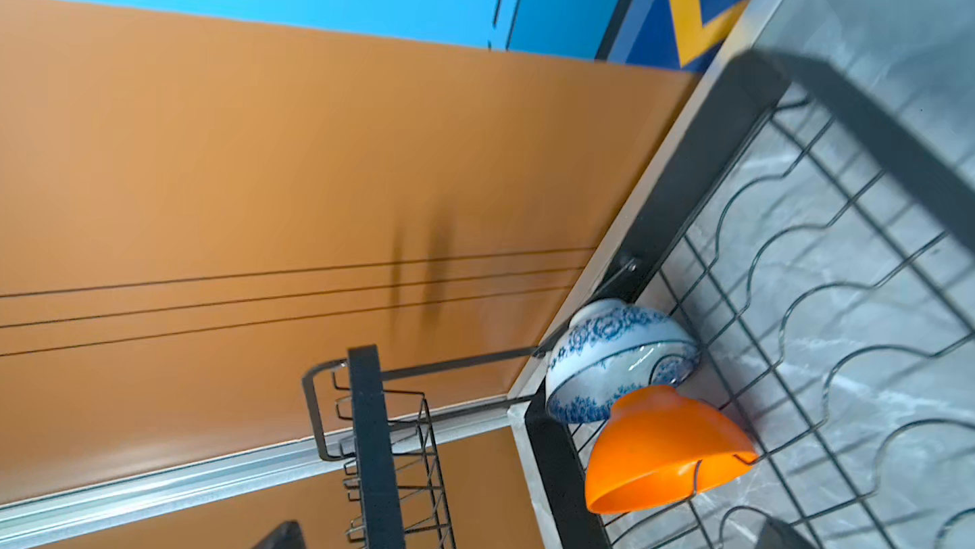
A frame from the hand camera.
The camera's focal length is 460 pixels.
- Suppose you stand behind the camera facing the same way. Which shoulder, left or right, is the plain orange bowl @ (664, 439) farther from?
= left
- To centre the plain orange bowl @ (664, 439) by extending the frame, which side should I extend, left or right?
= right
